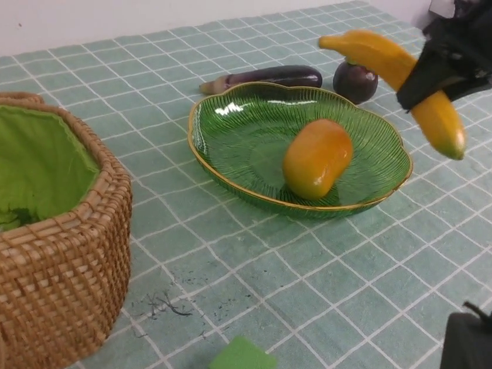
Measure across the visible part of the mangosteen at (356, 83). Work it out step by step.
True size ≈ 6.3 cm
Endpoints: (335, 71), (374, 94)
Size in pixels = √((374 − 335)² + (94 − 71)²) = 45 px
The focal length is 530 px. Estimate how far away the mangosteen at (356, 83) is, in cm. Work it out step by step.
Depth = focal length × true size ÷ size in pixels = 530 × 6.3 ÷ 45 = 74.2 cm
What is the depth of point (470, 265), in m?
0.539
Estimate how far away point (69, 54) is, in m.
0.748
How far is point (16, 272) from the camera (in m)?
0.293
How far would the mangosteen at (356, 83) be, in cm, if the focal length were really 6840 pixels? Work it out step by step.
Depth = focal length × true size ÷ size in pixels = 6840 × 6.3 ÷ 45 = 957.6 cm
